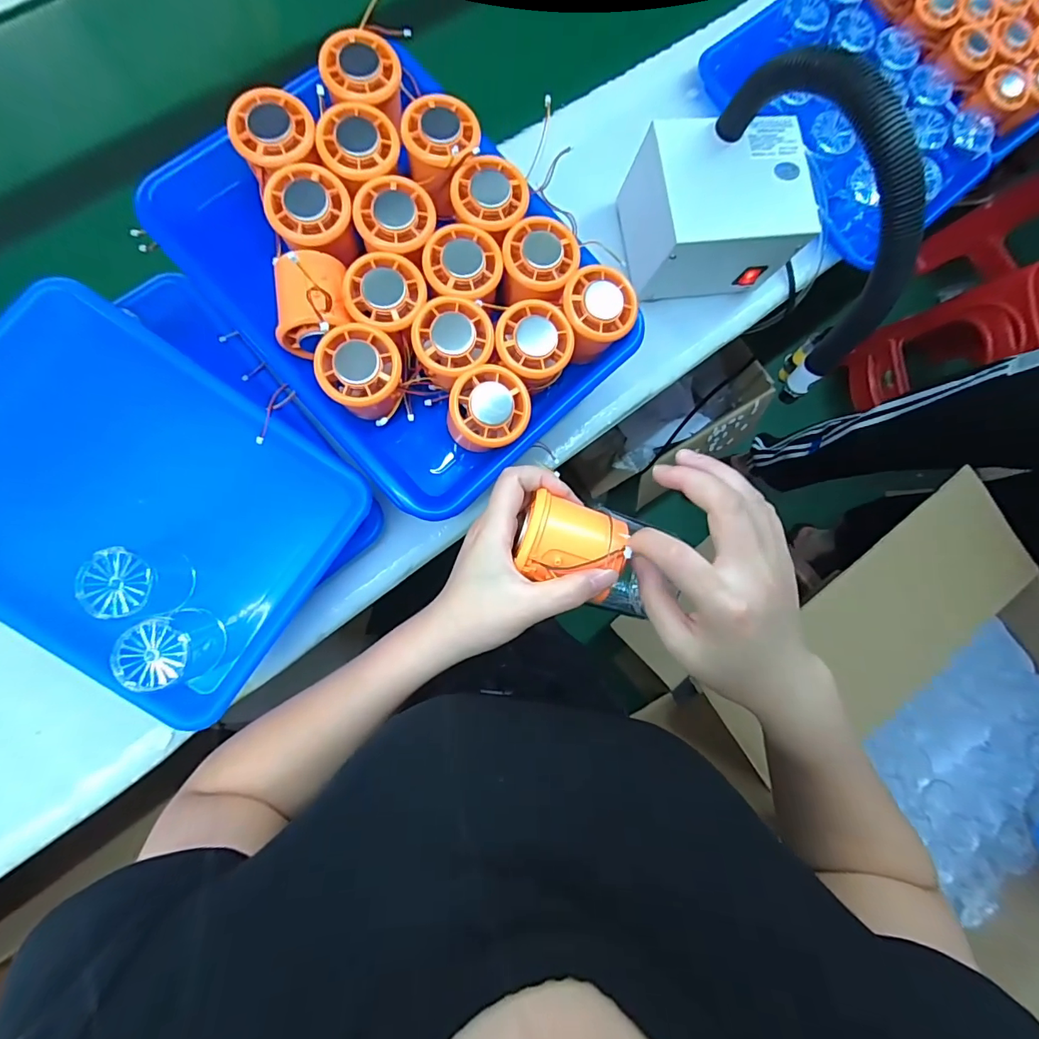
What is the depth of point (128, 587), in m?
0.37
